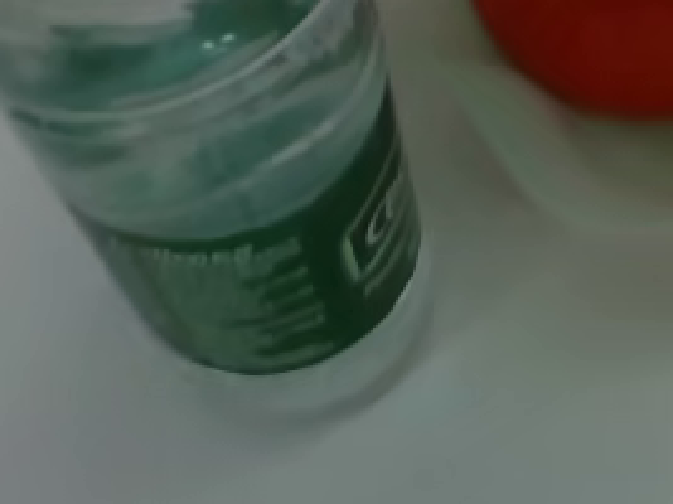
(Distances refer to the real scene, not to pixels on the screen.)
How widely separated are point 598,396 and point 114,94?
13.2 cm

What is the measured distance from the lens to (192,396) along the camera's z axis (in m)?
0.320

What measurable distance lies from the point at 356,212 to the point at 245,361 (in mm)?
42

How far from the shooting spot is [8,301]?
33.8cm

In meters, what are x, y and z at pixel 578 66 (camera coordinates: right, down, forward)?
(0.049, -0.038, 0.312)

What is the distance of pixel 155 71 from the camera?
8.41 inches

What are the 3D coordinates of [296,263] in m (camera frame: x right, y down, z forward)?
(-0.007, 0.002, 0.255)

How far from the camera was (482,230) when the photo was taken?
1.074ft

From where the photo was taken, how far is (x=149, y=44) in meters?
0.211

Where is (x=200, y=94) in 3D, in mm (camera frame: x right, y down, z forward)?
(-19, -22, 217)

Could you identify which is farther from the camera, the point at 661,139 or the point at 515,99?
the point at 661,139

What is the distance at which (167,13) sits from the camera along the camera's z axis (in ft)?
0.686

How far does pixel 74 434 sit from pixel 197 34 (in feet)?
0.432

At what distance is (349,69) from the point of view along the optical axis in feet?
0.769

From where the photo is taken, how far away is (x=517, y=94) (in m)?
0.290

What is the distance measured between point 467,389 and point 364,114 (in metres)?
0.086

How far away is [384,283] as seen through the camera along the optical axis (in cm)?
28.1

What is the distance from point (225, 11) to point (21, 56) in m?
0.029

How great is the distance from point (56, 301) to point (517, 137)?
11.5 centimetres
